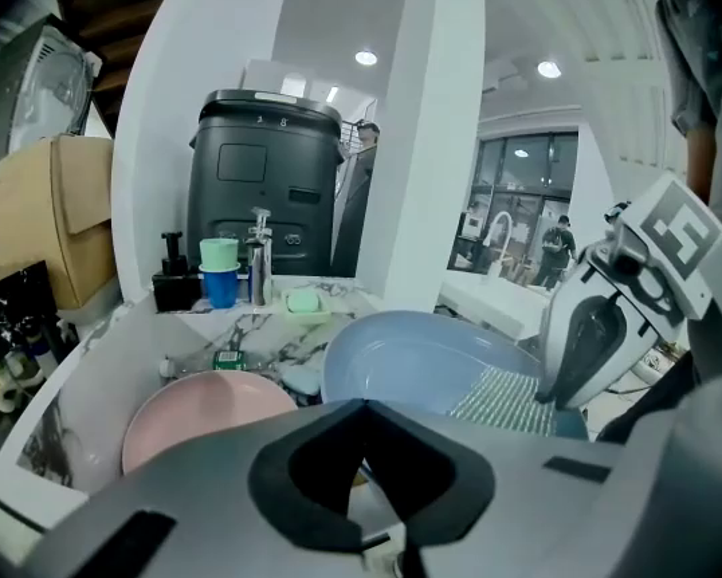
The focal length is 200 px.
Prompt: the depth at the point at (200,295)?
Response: Looks like 35.4 centimeters.

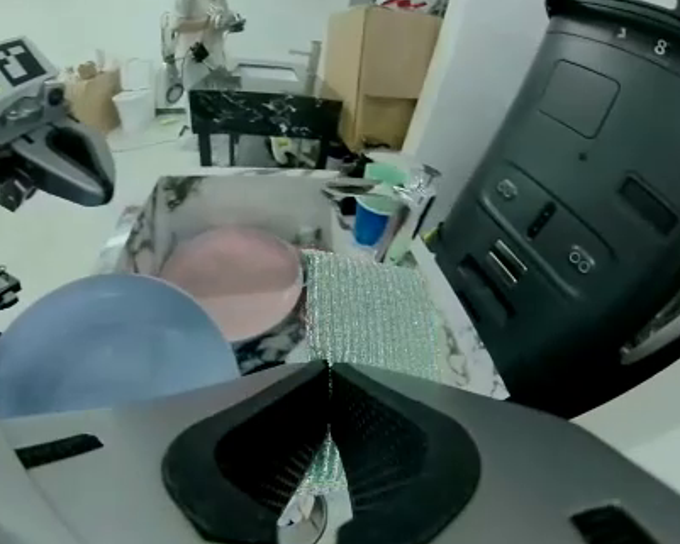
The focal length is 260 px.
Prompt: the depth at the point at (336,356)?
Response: Looks like 13.5 centimeters.

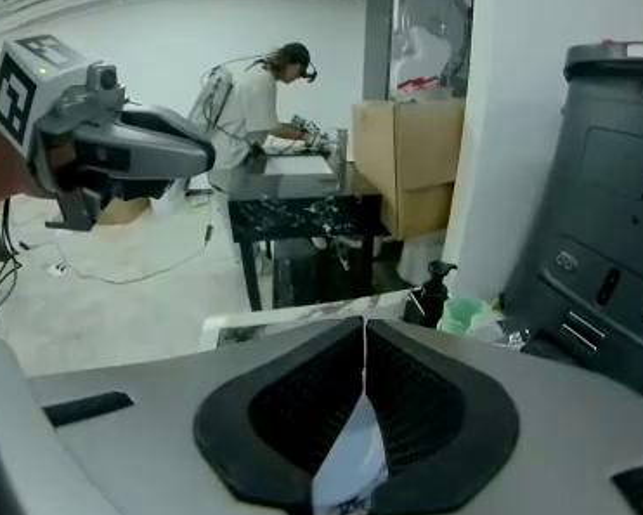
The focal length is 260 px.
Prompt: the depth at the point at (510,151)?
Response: Looks like 60.8 centimeters.

